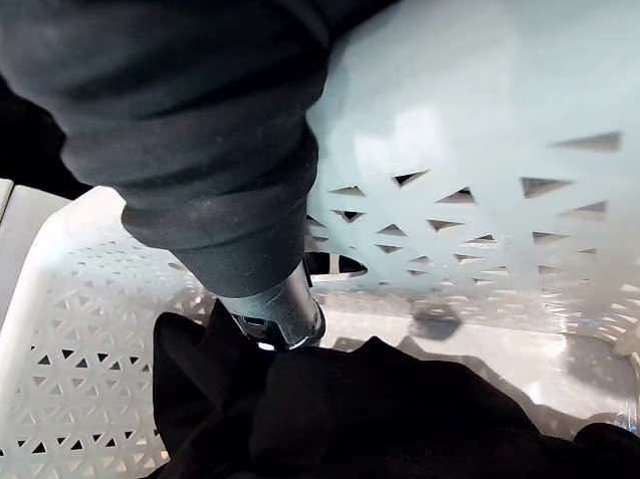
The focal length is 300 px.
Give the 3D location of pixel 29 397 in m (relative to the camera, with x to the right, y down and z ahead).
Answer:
(-0.156, 0.085, 0.153)

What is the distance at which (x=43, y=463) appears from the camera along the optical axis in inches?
6.00

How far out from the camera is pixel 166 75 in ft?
0.127

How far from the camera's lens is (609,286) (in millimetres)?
103

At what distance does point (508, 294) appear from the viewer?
12.4cm

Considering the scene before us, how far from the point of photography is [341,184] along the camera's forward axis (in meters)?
0.071

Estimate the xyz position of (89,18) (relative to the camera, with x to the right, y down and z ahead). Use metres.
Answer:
(-0.027, -0.026, 0.035)

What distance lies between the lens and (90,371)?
0.181 meters

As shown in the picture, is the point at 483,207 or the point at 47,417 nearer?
the point at 483,207

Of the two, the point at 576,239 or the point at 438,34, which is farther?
the point at 576,239

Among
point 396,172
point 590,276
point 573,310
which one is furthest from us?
point 573,310

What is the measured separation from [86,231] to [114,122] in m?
0.120

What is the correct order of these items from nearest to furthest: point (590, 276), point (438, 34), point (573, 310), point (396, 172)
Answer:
point (438, 34) → point (396, 172) → point (590, 276) → point (573, 310)

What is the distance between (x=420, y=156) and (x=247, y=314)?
59 millimetres

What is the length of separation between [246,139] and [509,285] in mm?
109

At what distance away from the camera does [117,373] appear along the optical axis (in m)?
0.192

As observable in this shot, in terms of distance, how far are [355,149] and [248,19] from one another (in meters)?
0.029

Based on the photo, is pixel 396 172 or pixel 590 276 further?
pixel 590 276

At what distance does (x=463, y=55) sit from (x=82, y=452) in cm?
25.6

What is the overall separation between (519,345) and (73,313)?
26.9 centimetres

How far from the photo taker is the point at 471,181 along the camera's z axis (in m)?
0.064

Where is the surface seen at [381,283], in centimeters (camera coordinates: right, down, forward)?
(3.0, 2.2, 14.9)

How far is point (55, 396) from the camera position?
16.4 cm
